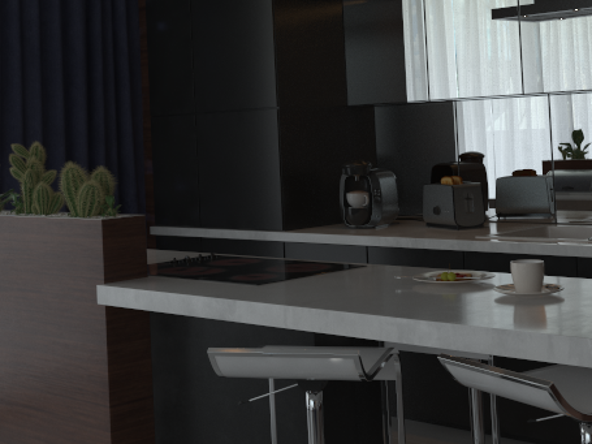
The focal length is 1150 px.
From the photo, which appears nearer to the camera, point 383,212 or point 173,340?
point 173,340

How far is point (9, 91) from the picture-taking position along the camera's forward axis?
535 centimetres

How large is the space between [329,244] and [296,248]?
0.21 metres

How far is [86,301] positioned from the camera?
3751mm

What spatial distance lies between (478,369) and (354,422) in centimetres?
100

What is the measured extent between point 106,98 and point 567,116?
228cm

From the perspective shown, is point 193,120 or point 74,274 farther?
point 193,120

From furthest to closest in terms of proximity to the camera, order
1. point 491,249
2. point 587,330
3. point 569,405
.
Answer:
point 491,249 > point 587,330 > point 569,405

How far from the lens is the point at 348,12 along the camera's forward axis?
5.49 m

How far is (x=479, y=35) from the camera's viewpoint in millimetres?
4977

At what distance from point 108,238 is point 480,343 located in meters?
1.47

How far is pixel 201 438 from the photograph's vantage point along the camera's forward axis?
3.68 metres

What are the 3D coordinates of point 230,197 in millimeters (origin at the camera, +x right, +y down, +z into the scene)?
(-310, -119, 5482)

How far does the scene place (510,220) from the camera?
17.1 ft

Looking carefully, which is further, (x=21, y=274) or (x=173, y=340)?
(x=21, y=274)

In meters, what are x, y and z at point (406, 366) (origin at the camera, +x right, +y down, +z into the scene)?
(0.45, 0.58, 4.83)

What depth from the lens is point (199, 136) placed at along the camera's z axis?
18.4 feet

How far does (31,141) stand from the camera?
5437 millimetres

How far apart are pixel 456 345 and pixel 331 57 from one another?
9.76 ft

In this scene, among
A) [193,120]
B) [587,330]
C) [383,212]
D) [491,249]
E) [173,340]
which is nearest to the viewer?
[587,330]

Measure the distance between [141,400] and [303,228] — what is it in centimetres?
173

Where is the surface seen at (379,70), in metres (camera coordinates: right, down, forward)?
(0.39, -0.71, 5.39)

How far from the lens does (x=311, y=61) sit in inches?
211
